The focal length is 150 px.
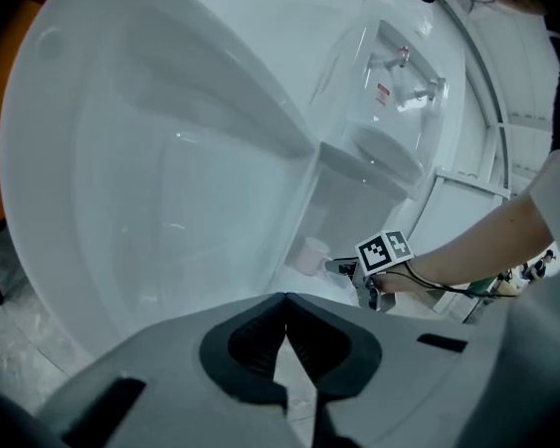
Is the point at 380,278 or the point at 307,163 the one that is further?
the point at 380,278

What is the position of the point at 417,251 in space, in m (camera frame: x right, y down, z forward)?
(0.938, 0.195, 0.805)

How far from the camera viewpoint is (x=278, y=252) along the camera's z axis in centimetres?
28.7

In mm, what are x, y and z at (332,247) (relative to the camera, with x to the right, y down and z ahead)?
(156, 70, 428)

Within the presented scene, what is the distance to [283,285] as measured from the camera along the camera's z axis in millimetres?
386

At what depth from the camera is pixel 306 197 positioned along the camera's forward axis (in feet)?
0.909

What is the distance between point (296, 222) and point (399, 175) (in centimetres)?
22.9

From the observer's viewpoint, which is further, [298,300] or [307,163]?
[307,163]

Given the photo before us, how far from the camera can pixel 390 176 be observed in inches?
9.69

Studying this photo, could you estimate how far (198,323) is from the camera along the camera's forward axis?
64mm

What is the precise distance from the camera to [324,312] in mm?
77

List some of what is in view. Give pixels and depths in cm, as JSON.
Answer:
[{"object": "cup", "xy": [312, 257], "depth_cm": 42.6}]

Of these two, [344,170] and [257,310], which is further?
[344,170]

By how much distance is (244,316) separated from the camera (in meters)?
0.074

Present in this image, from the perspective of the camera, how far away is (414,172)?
232 millimetres

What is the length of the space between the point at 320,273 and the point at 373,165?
1.092 ft

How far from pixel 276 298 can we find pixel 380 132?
27.5cm

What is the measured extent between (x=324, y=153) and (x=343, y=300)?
0.409 m
